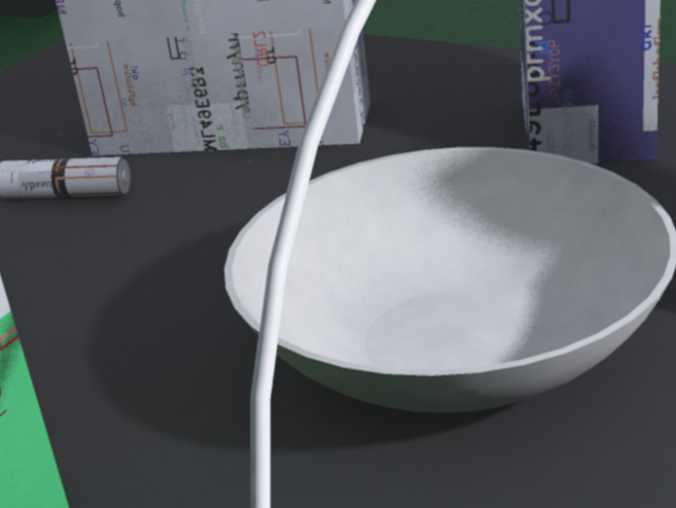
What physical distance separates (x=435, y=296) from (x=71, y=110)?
1.150 feet

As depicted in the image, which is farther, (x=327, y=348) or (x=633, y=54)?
(x=633, y=54)

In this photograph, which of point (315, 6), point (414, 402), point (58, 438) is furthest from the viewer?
point (315, 6)

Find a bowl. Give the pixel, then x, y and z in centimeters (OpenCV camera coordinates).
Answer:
[458, 275], at (5.4, 1.0, 52.6)

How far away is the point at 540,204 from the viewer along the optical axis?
1.720 feet

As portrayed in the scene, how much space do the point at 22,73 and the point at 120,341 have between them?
0.384m

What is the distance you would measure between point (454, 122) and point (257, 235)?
0.224 m

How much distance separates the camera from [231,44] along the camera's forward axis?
0.652 metres

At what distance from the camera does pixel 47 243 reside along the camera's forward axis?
60.9cm

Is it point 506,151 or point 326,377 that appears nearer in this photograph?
point 326,377

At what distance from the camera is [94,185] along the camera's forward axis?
25.15 inches

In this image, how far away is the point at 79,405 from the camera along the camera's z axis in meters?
0.482

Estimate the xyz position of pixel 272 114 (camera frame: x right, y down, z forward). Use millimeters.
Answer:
(-37, -79, 670)

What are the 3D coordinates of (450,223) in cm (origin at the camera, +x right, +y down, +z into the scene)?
(5.1, -1.4, 53.7)

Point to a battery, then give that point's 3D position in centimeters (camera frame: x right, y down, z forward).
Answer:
(63,178), at (-14.8, -4.1, 64.1)

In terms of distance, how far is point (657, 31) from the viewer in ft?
1.901

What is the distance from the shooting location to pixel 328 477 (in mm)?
426

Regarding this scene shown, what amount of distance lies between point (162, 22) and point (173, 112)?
5.3cm

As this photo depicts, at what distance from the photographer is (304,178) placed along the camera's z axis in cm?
22.0
